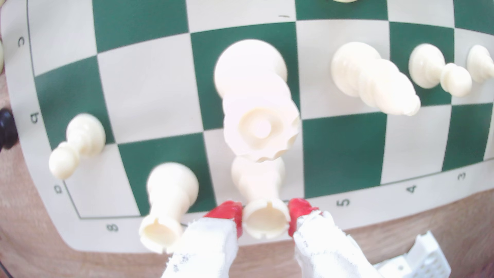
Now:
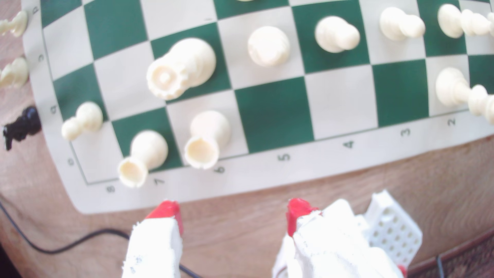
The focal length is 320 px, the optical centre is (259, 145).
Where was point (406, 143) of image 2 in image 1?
[459, 186]
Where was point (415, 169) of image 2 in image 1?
[458, 210]
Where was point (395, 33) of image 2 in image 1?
[481, 75]
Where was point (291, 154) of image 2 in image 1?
[351, 199]
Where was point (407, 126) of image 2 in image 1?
[464, 170]
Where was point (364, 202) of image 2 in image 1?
[408, 244]
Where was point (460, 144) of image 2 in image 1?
out of view
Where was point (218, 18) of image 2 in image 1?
[298, 17]
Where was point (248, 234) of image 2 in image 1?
out of view
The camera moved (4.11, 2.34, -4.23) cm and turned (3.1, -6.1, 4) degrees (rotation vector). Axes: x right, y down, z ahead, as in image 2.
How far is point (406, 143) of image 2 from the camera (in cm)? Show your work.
Same point in image 1: (459, 186)
Lens distortion: too large to triangulate
Depth ≈ 17.1 cm
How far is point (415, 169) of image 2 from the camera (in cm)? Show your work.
Same point in image 1: (458, 210)
Lens distortion: too large to triangulate
Depth ≈ 18.0 cm
